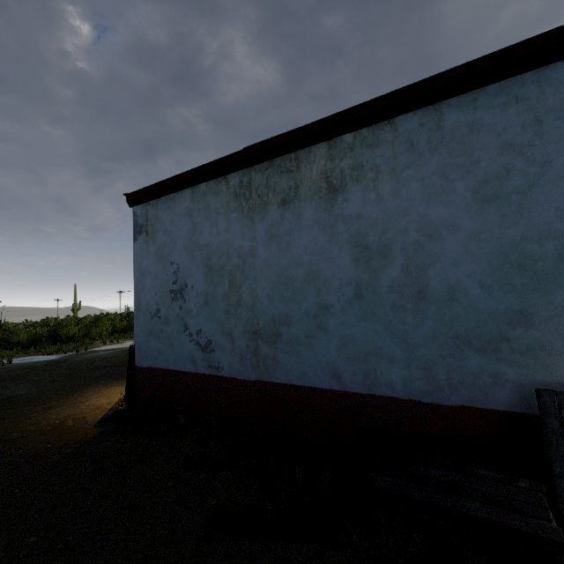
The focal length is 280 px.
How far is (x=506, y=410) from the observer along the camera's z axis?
2650 millimetres

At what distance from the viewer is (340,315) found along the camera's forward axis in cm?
348

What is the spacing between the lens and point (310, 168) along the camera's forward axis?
3.75m

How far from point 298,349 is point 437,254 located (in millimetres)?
2017

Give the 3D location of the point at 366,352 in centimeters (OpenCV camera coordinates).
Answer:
(99, 83, 332)

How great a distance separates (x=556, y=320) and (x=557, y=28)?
2577mm

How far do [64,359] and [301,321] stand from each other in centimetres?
1640

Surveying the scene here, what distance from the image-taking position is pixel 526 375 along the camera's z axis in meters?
2.59

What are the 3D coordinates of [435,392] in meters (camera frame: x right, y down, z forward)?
(1.61, 1.16, 2.95)

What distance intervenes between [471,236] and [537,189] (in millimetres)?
633

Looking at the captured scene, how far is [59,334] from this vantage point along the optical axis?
66.2 feet

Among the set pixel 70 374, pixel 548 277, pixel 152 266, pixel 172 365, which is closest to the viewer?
pixel 548 277

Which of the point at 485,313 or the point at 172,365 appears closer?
the point at 485,313

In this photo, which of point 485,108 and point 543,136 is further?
point 485,108

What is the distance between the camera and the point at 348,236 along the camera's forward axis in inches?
136

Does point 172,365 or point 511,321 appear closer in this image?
point 511,321

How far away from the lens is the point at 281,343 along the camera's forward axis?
12.8 feet

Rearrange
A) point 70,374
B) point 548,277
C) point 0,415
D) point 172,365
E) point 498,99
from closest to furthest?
point 548,277 < point 498,99 < point 172,365 < point 0,415 < point 70,374

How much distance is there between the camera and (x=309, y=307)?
3697 millimetres

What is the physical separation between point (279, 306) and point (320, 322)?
636mm

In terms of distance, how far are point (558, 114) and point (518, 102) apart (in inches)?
13.3

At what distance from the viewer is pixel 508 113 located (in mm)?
2715

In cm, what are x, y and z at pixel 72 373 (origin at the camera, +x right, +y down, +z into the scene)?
(-770, 336, 1038)
